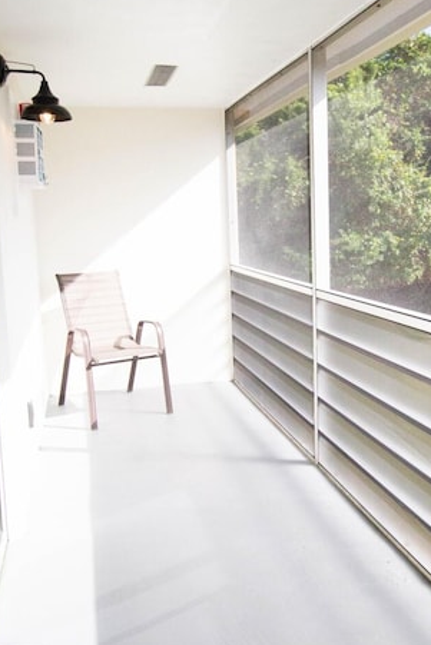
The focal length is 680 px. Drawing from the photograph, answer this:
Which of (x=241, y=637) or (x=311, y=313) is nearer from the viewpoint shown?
(x=241, y=637)

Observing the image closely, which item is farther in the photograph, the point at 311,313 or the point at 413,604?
the point at 311,313

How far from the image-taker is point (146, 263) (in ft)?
18.4

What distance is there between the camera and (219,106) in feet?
18.0

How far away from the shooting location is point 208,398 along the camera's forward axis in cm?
533

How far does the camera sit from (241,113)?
5.27 meters

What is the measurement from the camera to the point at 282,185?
4.53m

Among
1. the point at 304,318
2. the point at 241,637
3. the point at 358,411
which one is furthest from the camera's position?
the point at 304,318

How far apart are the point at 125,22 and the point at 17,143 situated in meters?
1.11

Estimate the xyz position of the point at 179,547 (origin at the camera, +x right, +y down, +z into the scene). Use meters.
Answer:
(-0.15, 0.97, 2.99)

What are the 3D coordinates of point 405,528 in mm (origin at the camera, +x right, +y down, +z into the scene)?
(815, 875, 2865)

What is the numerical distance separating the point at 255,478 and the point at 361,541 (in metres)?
0.86

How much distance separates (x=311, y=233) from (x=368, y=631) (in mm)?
2076

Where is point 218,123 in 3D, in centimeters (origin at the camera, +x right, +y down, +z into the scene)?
(3, -166, 558)

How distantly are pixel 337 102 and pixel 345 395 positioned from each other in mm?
1707

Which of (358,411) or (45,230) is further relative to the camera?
(45,230)

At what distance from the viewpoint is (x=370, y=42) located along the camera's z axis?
3.07 metres

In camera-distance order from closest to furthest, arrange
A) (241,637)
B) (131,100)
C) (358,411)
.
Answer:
(241,637) < (358,411) < (131,100)

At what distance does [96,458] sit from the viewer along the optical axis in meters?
4.08

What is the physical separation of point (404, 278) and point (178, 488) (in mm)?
1599

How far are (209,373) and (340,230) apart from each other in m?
2.35

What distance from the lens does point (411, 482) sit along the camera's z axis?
2798mm

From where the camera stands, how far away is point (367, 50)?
3129 mm
